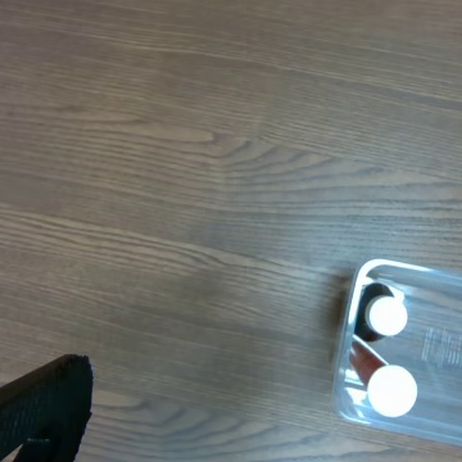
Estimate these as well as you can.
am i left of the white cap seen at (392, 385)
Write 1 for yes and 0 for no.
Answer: 1
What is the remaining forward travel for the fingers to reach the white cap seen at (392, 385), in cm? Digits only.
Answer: 14
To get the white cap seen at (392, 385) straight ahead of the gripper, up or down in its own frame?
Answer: down
